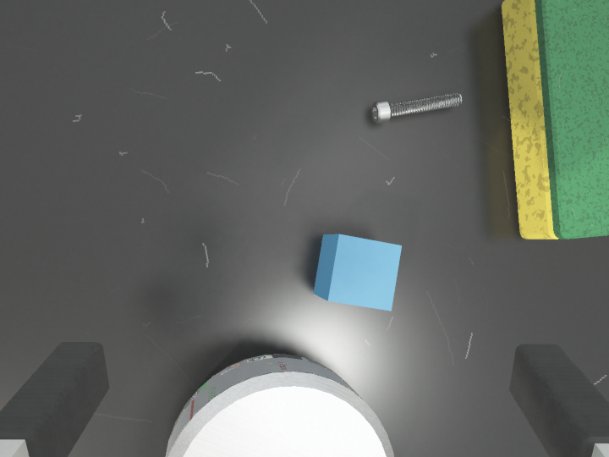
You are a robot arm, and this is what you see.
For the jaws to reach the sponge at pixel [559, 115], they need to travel ten centimetres right, four centimetres up and eleven centimetres forward.
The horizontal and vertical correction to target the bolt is four centimetres right and five centimetres up.
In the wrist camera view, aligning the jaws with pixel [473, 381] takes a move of seven centimetres right and seven centimetres down.
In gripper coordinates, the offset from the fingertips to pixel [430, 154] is five centimetres right, three centimetres up and twelve centimetres forward.
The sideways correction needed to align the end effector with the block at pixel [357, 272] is two centimetres right.
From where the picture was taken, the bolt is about twenty-one centimetres away.
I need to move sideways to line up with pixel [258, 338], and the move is two centimetres left.
